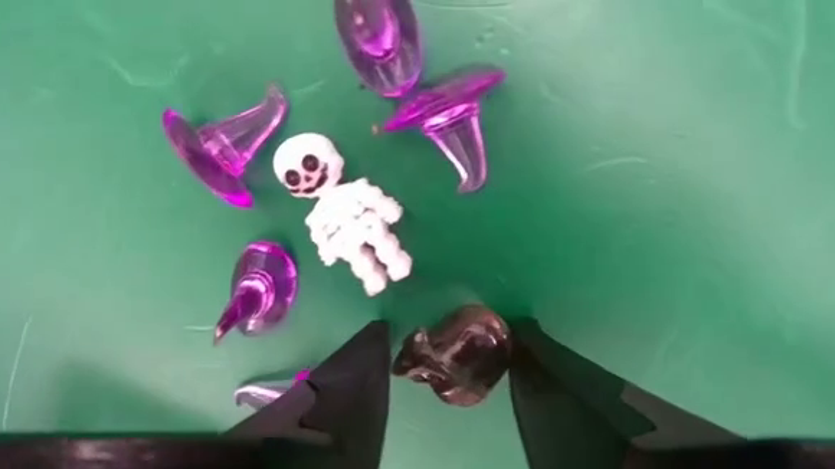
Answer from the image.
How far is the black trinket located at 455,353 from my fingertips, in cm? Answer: 1.4 cm
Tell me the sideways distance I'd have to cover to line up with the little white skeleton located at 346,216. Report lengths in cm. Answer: Left 2.3 cm
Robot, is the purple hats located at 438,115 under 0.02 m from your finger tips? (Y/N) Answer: N
